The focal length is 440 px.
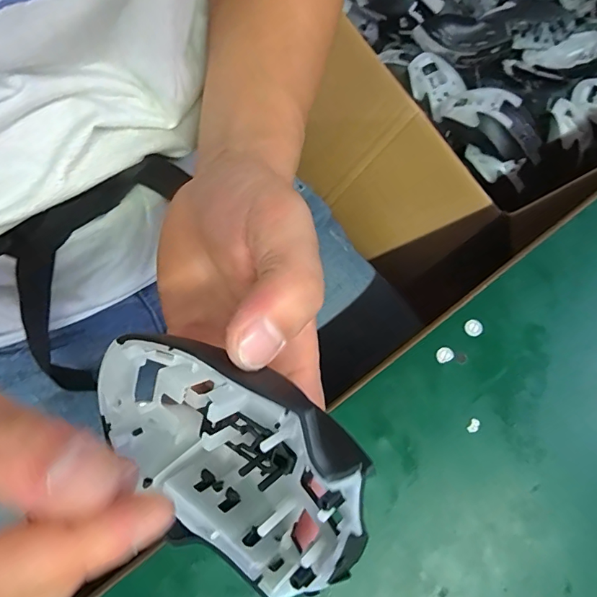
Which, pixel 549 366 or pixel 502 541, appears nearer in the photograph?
pixel 502 541

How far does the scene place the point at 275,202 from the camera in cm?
16.4

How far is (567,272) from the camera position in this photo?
0.28 m

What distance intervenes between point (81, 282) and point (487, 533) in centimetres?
29.8

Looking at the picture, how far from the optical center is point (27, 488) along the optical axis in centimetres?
12.2

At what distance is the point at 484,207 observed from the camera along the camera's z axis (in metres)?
0.44

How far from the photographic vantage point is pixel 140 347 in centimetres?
16.7

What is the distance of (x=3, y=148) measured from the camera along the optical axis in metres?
0.24

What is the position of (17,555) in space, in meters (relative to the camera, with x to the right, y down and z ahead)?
(-0.071, 0.065, 0.112)

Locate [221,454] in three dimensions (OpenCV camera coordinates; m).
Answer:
(-0.033, 0.067, 0.191)

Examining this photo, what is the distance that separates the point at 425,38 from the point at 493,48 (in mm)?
80

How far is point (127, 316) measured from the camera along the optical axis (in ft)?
1.12

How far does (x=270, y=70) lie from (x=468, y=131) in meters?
0.33

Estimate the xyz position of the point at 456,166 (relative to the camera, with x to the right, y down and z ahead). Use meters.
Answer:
(0.160, -0.133, 0.449)

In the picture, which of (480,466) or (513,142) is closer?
(480,466)

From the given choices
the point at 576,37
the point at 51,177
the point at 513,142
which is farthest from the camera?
the point at 576,37

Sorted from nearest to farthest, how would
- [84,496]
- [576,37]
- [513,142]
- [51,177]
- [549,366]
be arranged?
[84,496]
[51,177]
[549,366]
[513,142]
[576,37]

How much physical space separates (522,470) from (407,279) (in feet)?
0.96

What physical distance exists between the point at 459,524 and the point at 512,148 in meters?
0.41

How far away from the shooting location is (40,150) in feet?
0.81

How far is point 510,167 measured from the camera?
0.50 meters

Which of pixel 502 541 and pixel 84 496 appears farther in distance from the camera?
pixel 502 541

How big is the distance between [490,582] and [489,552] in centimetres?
1.5
